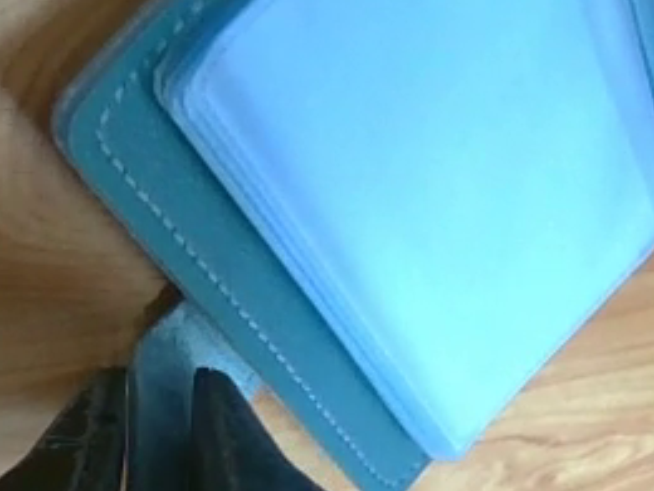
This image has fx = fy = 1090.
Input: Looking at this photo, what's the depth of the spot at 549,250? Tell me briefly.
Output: 17.7 centimeters.
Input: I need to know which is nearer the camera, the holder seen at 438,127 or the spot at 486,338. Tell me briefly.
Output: It's the holder seen at 438,127.
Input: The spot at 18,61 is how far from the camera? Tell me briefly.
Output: 11.7 centimeters.
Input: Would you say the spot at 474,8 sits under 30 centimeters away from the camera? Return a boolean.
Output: True
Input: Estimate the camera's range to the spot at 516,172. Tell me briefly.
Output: Close to 16.2 centimeters.
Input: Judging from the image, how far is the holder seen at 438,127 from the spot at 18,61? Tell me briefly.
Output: 5.7 centimeters or so.
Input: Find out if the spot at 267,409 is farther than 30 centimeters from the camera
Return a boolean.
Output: False
